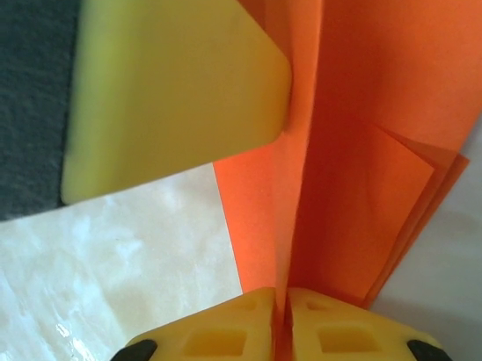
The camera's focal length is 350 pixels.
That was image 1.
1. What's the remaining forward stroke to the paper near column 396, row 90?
0.006 m
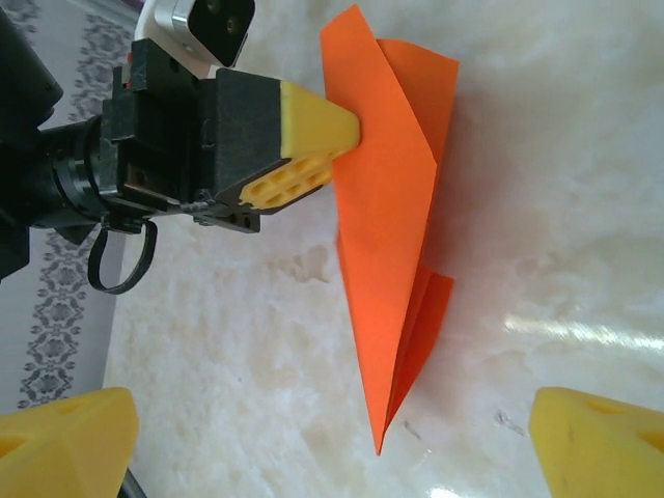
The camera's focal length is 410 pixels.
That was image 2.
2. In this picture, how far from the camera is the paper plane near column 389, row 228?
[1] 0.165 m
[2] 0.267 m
[1]
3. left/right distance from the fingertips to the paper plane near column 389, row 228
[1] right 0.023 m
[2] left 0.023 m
[1]
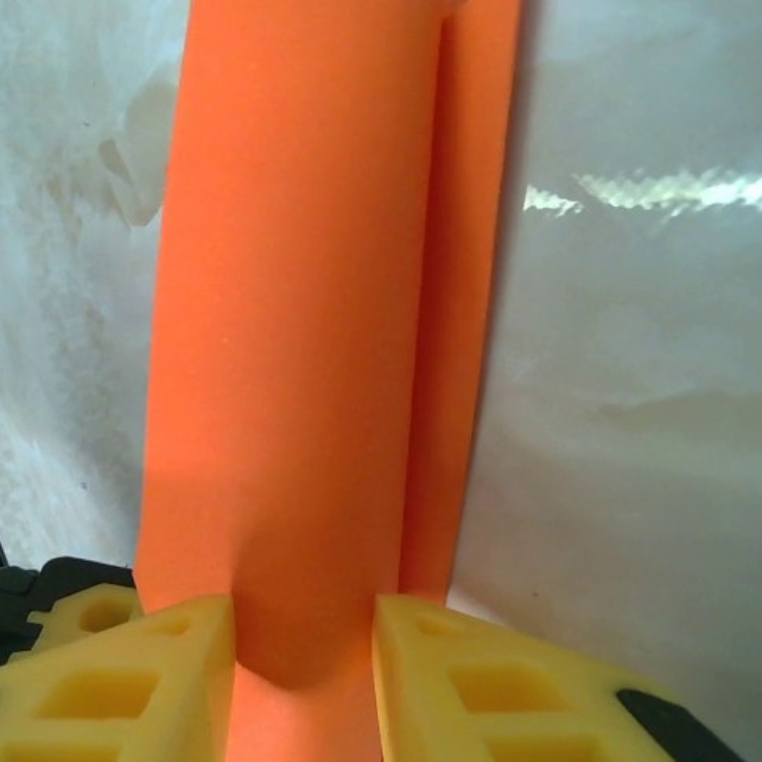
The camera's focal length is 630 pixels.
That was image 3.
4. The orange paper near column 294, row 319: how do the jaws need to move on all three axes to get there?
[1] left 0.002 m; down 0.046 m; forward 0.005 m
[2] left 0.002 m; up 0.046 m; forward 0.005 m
[2]
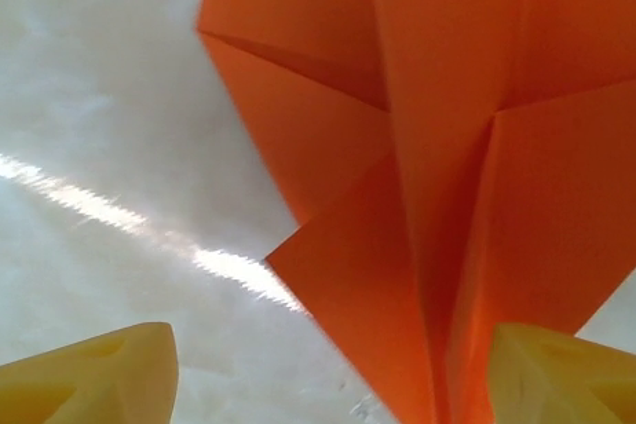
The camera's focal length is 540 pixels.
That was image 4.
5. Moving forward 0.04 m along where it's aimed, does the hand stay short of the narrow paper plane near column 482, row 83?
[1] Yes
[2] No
[2]
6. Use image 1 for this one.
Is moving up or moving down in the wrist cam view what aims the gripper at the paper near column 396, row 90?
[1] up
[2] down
[1]
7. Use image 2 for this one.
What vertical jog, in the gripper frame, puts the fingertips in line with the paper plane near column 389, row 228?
up 0.010 m
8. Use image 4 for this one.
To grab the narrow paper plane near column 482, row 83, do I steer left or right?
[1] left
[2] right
[2]
